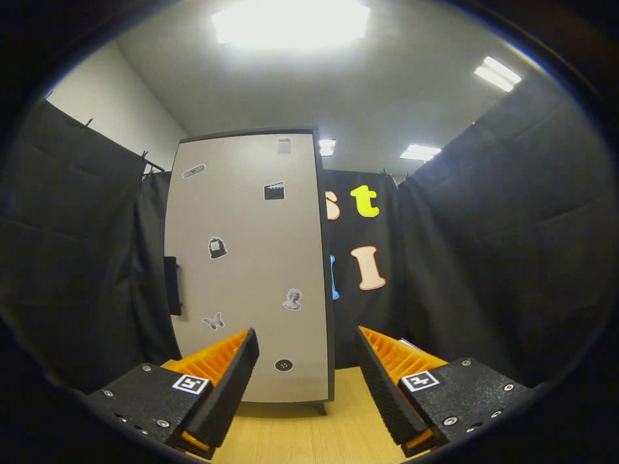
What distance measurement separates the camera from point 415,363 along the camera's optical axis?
8.1cm

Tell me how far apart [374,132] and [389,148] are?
529 millimetres

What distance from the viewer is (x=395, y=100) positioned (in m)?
1.960

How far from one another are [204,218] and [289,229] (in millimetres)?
167

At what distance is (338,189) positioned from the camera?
1370 millimetres

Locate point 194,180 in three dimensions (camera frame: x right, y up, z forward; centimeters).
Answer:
(-24.0, 12.7, 39.1)

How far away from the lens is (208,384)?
0.202ft

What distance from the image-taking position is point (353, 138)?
2875 mm

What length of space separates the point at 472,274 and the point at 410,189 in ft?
2.504

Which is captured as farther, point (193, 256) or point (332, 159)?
point (332, 159)

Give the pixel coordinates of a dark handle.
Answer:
[172,285]

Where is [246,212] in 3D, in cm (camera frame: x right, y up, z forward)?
(-11.7, 4.4, 38.9)

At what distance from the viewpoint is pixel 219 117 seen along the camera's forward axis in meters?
2.203

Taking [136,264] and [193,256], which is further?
[136,264]

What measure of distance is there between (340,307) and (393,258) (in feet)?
1.489

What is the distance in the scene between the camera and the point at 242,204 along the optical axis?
39.1 cm

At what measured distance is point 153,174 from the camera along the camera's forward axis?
3.839 ft

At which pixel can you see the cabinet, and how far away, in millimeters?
(248, 271), 365 millimeters

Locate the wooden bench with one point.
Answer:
(303, 434)

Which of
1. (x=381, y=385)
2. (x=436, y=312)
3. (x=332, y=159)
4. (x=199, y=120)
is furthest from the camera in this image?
(x=332, y=159)
